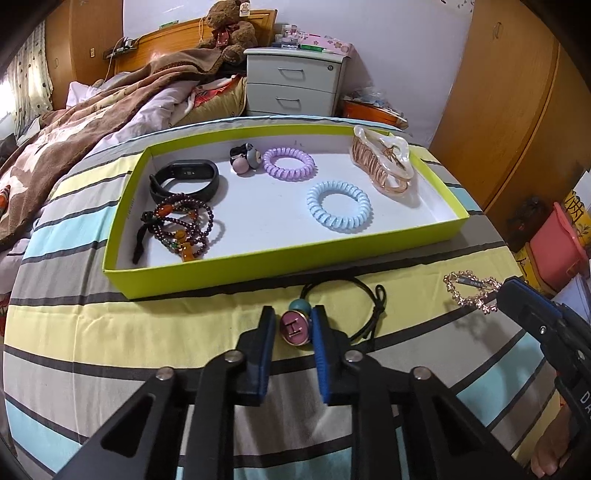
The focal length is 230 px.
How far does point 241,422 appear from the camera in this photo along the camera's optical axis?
9.1 centimetres

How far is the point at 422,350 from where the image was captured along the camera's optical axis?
0.121m

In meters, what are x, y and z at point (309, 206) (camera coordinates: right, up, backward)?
(0.014, 0.038, -0.176)

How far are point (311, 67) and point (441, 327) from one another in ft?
3.102

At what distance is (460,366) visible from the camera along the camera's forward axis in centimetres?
11.3

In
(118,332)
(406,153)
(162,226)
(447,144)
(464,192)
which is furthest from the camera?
(447,144)

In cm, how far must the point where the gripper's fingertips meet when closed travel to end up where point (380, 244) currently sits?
7.2

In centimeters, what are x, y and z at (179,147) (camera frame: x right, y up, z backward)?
(-11.2, 10.6, -18.9)

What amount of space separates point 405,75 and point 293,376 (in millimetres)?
1451

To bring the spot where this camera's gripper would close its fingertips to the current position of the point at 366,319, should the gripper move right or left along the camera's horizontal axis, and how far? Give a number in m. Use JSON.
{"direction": "right", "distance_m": 0.047}

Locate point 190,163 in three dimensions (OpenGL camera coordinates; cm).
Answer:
(-9.1, 8.1, -17.8)

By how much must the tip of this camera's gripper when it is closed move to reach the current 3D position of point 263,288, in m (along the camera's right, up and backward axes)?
(-0.018, 0.013, -0.007)

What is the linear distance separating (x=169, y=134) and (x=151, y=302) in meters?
0.254

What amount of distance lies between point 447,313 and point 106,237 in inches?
11.03

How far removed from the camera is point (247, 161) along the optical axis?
0.192 m

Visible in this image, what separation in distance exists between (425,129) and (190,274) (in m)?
1.518

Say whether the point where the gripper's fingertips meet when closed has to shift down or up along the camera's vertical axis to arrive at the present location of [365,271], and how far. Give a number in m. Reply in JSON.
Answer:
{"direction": "up", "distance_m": 0.023}

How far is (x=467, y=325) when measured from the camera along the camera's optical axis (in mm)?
131

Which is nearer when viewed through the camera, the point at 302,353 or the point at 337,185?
the point at 302,353

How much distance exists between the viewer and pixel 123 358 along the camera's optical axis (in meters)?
0.099

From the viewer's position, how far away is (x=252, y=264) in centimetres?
12.1

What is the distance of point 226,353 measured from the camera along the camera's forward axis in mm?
79

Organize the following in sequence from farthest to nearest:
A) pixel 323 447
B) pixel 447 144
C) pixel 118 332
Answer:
pixel 447 144, pixel 118 332, pixel 323 447

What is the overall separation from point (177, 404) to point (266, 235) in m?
0.122

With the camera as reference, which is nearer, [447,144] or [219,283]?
[219,283]

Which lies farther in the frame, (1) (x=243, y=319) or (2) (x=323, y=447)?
(1) (x=243, y=319)

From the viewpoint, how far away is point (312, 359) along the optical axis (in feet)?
0.381
